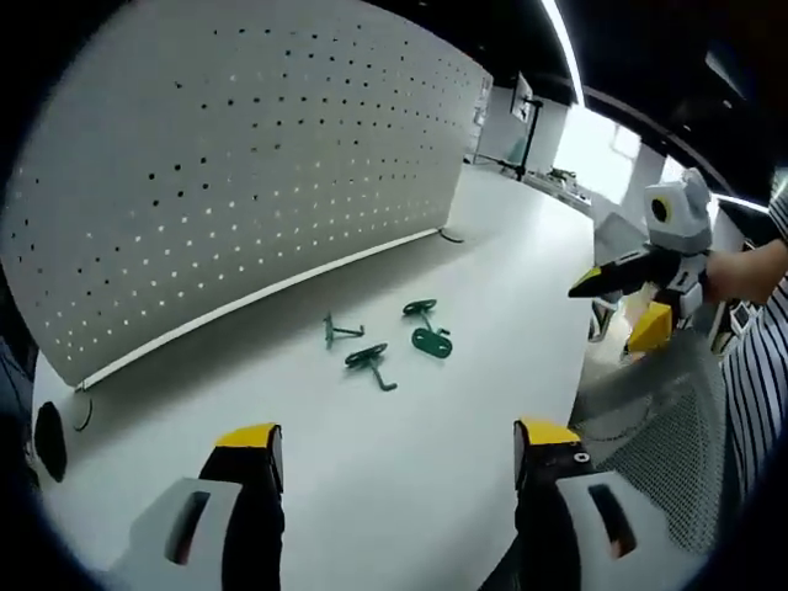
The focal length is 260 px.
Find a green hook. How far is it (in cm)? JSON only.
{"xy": [367, 357], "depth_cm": 24.9}
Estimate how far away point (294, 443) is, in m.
0.18
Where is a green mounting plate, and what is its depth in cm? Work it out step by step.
Pixel: (427, 341)
Edge pixels: (413, 333), (450, 352)
Apparent size = √((450 - 413)² + (352 - 333)²) = 42 px
True size ≈ 4.4 cm
Distance from the camera = focal length · true size / apparent size = 260 · 4.4 / 42 = 27.2 cm
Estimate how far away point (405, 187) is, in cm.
38.7
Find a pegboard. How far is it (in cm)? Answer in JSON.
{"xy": [223, 148], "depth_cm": 16.6}
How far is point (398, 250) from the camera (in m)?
0.44
